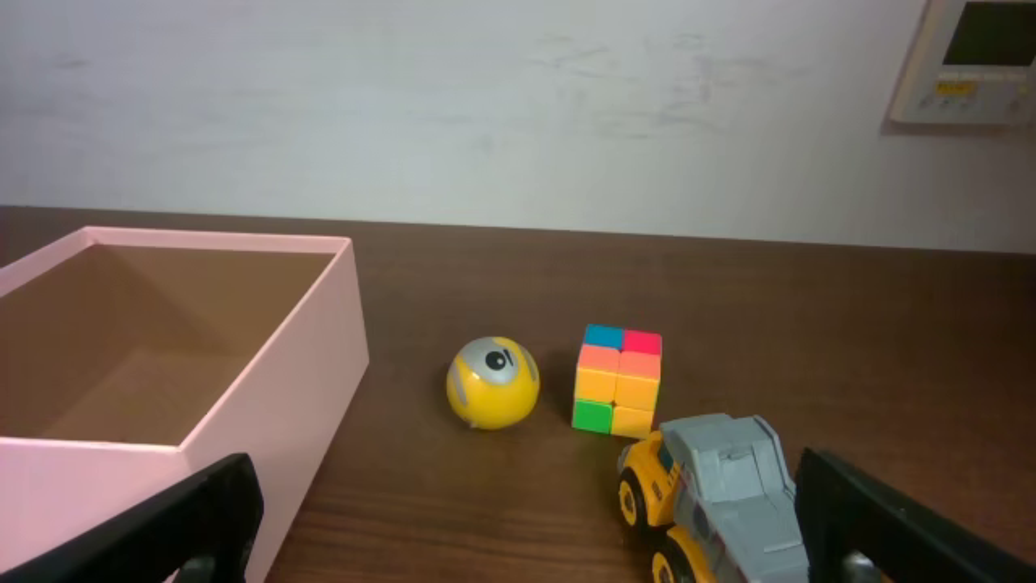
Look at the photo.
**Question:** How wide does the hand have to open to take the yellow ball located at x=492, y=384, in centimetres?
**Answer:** 5.7 centimetres

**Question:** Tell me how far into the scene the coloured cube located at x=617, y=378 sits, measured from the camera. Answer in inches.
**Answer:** 12.3 inches

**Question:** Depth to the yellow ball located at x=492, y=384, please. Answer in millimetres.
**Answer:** 304 millimetres

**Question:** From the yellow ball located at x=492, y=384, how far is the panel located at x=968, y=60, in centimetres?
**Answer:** 55.5 centimetres

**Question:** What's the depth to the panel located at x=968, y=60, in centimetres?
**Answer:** 49.5 centimetres

